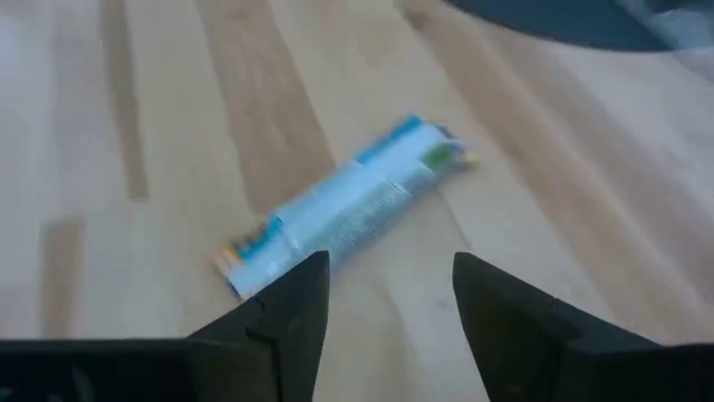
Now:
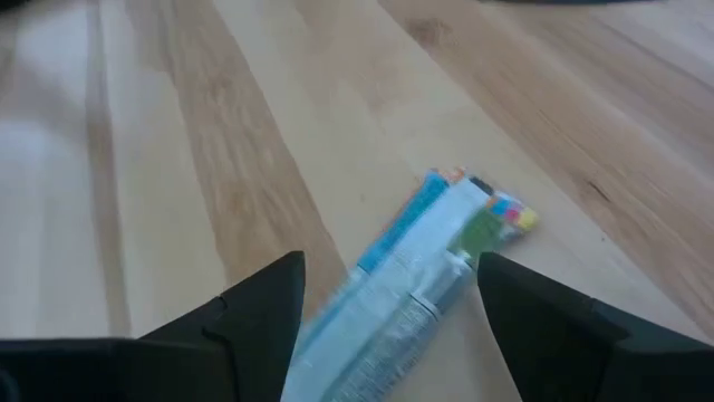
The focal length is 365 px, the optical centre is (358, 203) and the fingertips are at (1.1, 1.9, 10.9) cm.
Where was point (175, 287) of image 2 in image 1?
[191, 162]
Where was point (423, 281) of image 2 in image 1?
[399, 176]
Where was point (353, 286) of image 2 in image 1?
[349, 169]
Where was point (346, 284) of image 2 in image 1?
[344, 167]
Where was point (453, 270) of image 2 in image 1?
[420, 173]
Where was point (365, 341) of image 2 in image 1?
[356, 201]
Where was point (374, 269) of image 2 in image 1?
[366, 162]
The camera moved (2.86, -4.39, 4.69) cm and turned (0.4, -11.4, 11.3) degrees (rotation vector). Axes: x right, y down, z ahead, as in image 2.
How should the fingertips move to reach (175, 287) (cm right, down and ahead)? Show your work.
In image 1: (191, 162)
Lens distortion: small
Without the rotation = (191, 162) rotated by (-0.4, 11.4, -11.3) degrees = (268, 192)
Shift in y = 192 - 287 = -95 px
Pixels from centre = 192 - 203 = -11 px
Depth = (focal length * move down - pixels from centre * move ahead) / shift = (365 * (-4.39) - (-11) * 4.69) / (-95) = (-1602.35 - (-51.59)) / (-95) = -1550.76 / (-95) = 16.3 cm
Right of the camera = (x - centre x) * depth / focal length = (175 - 358) * 16.3 / 365 = -8.2 cm
Down from the camera = (y - centre y) * depth / focal length = (287 - 203) * 16.3 / 365 = 3.8 cm
From the fingertips = (right, down, depth) - fingertips = (-8.2, 3.8, 16.3) - (1.1, 1.9, 10.9) = (-9.3, 1.9, 5.4) cm
Would closing now pinch that exact spot? no
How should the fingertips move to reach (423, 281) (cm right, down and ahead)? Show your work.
In image 1: (399, 176)
Lens distortion: small
Without the rotation = (399, 176) rotated by (-0.4, 11.4, -11.3) degrees = (468, 162)
Shift in y = 162 - 281 = -119 px
Pixels from centre = 162 - 203 = -41 px
Depth = (focal length * move down - pixels from centre * move ahead) / shift = (365 * (-4.39) - (-41) * 4.69) / (-119) = (-1602.35 - (-192.29)) / (-119) = -1410.06 / (-119) = 11.8 cm
Right of the camera = (x - centre x) * depth / focal length = (423 - 358) * 11.8 / 365 = 2.1 cm
Down from the camera = (y - centre y) * depth / focal length = (281 - 203) * 11.8 / 365 = 2.5 cm
From the fingertips = (right, down, depth) - fingertips = (2.1, 2.5, 11.8) - (1.1, 1.9, 10.9) = (1.0, 0.6, 0.9) cm
Would closing now pinch that exact spot? maybe
